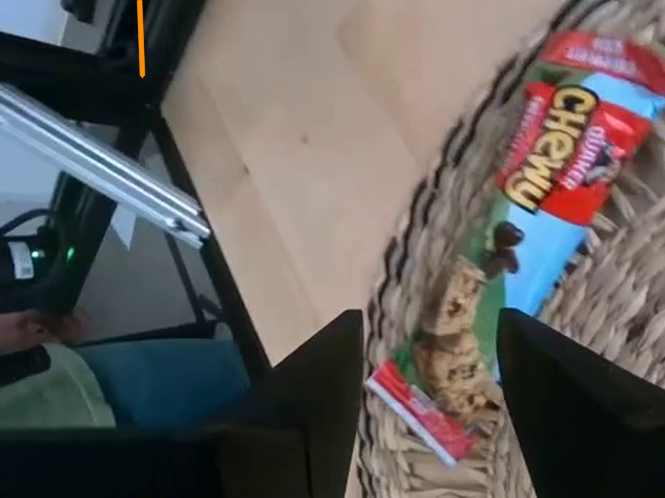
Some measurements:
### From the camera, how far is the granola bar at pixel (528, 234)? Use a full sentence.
Judging by eye, the granola bar at pixel (528, 234) is 12.5 centimetres from the camera.

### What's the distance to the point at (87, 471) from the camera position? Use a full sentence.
The depth at the point at (87, 471) is 3.7 centimetres.

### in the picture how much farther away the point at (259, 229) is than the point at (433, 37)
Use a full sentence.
Compared with the point at (433, 37), the point at (259, 229) is farther from the lens by 9.4 centimetres.

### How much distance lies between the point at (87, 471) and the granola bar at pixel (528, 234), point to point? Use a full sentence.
distance from the point at (87, 471) to the granola bar at pixel (528, 234) is roughly 11.7 centimetres

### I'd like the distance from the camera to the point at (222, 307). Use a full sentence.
In this image, the depth of the point at (222, 307) is roughly 29.9 centimetres.

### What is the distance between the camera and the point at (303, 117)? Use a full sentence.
The point at (303, 117) is at a depth of 23.4 centimetres.

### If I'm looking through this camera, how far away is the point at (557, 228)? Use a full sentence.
In this image, the depth of the point at (557, 228) is roughly 12.2 centimetres.

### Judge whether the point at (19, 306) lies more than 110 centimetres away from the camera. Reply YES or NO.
NO

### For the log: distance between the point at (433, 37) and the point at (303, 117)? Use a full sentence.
The real-world distance between the point at (433, 37) and the point at (303, 117) is approximately 8.3 centimetres.

